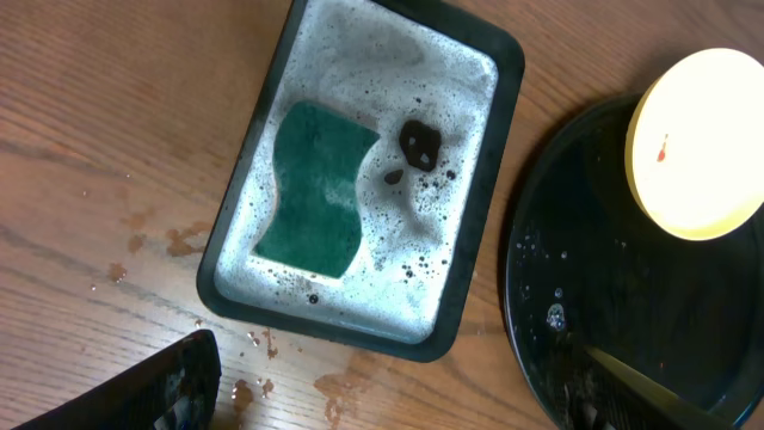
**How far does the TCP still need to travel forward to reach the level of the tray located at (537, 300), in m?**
I'd say 0.210 m.

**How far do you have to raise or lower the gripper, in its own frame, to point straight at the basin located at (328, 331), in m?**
It's 0.131 m down.

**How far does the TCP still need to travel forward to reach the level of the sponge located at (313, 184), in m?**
I'd say 0.185 m.

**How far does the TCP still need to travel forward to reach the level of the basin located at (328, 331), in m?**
I'd say 0.150 m.

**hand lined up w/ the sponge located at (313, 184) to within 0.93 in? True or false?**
False

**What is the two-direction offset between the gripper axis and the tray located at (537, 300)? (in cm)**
Move the gripper 13.8 cm to the right and 15.0 cm down.

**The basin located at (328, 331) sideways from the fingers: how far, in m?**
0.041 m to the left.

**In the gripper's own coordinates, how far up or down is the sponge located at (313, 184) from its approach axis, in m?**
Shift 0.029 m down.

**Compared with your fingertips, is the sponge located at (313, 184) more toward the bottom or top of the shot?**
The sponge located at (313, 184) is closer to the top edge than the fingertips.

